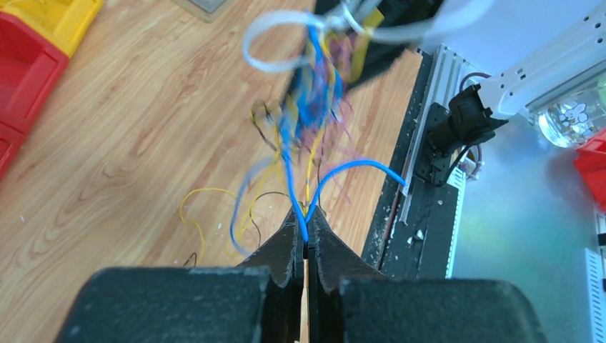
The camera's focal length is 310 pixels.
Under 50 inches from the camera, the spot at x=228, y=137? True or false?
true

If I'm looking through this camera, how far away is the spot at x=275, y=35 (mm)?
Roughly 595 millimeters from the viewpoint.

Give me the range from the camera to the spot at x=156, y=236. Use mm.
That's 392 millimeters.

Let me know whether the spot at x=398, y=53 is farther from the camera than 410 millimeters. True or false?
false

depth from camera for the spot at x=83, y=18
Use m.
Somewhere near 0.43 meters.

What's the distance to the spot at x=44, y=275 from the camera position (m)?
Its depth is about 0.34 meters.

